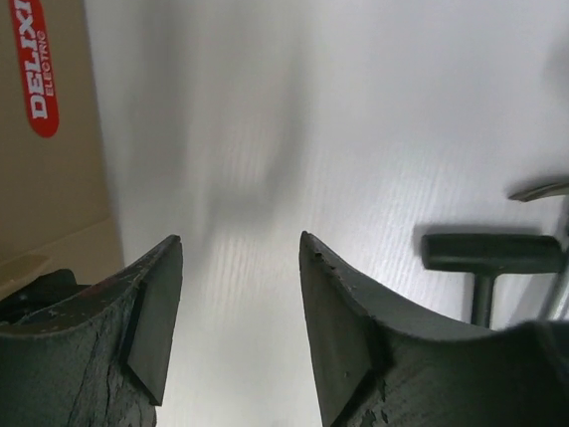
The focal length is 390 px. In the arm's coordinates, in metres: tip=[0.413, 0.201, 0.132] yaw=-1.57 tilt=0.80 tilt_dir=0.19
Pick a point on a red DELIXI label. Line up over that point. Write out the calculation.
Red DELIXI label: at (28, 19)
Where the gripper would land: (273, 207)
Gap right in the image: about -0.118 m
Gap up in the image: about 0.101 m
Image right, in the arm's axes = (cos(yaw), sin(yaw)) = (cos(-1.57), sin(-1.57)) = (0.001, -1.000)
Image up, in the arm's axes = (-sin(yaw), cos(yaw)) = (1.000, 0.001)
Move = gap right * image right + gap up * image up = -0.118 * (0.001, -1.000) + 0.101 * (1.000, 0.001) = (0.101, 0.118) m
Target = tip + move = (0.413, 0.201) + (0.101, 0.118) = (0.514, 0.319) m
Distance to move = sqrt(0.101^2 + 0.118^2) = 0.155 m
Already lined up (within 0.02 m)? 0.155 >= 0.02, so no
